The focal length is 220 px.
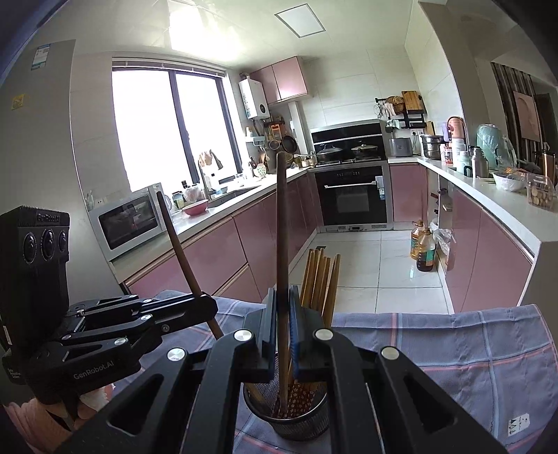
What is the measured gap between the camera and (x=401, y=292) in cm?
131.5

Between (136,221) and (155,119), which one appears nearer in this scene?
(136,221)

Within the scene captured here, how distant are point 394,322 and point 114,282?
0.759 metres

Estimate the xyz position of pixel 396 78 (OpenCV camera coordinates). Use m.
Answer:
(1.412, -1.998, 1.752)

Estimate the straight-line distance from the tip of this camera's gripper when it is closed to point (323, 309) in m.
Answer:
0.080

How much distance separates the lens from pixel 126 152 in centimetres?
113.1

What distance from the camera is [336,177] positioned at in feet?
7.130

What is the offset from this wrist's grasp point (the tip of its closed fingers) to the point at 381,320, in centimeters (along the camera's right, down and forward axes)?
(16.5, 9.4, 17.9)

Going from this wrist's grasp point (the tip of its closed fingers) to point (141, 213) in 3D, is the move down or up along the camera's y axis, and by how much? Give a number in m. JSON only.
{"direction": "up", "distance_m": 0.170}

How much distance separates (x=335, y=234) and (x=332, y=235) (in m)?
0.053

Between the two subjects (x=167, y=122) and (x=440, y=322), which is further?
(x=167, y=122)

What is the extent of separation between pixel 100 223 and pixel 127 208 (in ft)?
0.505

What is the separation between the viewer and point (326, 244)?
225.9 cm

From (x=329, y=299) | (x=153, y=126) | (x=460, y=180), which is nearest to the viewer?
(x=329, y=299)

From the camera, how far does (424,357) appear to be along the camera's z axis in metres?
0.221

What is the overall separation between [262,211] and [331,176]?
3.536ft

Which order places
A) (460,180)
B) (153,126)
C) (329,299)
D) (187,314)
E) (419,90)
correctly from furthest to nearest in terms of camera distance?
1. (419,90)
2. (153,126)
3. (460,180)
4. (329,299)
5. (187,314)

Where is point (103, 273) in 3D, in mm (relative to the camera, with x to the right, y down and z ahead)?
(-553, 99, 492)

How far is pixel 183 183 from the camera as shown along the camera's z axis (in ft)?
4.918

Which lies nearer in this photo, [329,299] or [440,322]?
[329,299]

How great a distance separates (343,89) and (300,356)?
2.937m

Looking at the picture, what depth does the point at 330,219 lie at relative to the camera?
7.996 feet

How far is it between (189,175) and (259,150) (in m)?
0.997

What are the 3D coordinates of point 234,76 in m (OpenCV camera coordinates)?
(-0.548, -1.981, 1.969)

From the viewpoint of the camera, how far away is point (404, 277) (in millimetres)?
1441

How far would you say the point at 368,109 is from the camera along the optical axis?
83.28 inches

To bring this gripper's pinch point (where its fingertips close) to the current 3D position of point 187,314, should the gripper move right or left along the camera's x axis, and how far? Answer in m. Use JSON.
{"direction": "left", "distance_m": 0.064}
